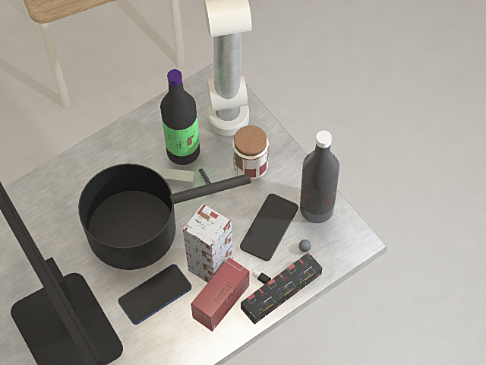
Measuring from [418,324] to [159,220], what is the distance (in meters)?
0.972

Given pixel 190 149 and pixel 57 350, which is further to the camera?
pixel 190 149

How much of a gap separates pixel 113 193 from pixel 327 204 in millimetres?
477

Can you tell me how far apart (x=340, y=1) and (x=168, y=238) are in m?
1.511

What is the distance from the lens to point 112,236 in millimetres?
2416

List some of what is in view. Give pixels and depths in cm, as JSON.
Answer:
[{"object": "jar", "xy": [250, 152], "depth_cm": 238.2}, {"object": "pot", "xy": [136, 213], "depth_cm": 244.3}]

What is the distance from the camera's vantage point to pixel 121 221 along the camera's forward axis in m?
2.434

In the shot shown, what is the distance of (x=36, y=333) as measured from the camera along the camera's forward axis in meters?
2.305

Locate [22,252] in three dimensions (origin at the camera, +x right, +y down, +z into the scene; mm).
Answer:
(-478, 150, 2406)

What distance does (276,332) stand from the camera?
10.050ft

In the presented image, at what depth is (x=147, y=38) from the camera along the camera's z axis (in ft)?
11.644

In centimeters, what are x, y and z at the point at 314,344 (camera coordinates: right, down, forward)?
(19.5, 44.2, 304.6)

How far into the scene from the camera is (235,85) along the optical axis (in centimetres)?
238.4

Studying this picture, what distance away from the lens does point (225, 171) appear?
2.496m

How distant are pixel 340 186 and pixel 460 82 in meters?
0.533

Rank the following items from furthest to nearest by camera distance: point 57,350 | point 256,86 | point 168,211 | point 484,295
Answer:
point 256,86 > point 484,295 > point 168,211 > point 57,350

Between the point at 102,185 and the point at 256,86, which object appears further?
the point at 256,86

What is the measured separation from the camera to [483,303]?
309.7cm
